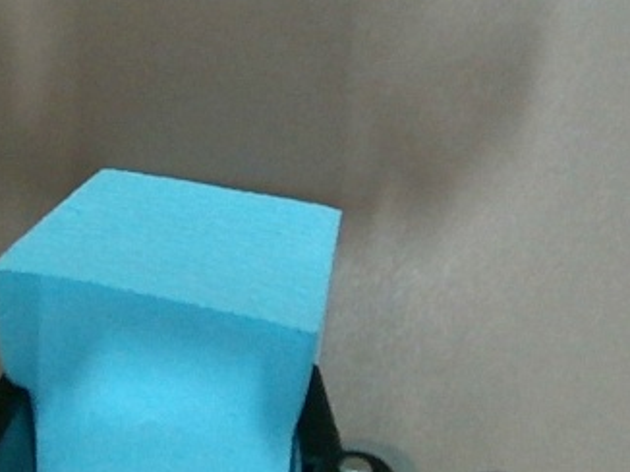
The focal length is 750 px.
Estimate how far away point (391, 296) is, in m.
0.184
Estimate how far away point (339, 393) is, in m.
0.193
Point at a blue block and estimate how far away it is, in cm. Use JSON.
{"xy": [159, 308], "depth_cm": 12.6}
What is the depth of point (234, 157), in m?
0.182
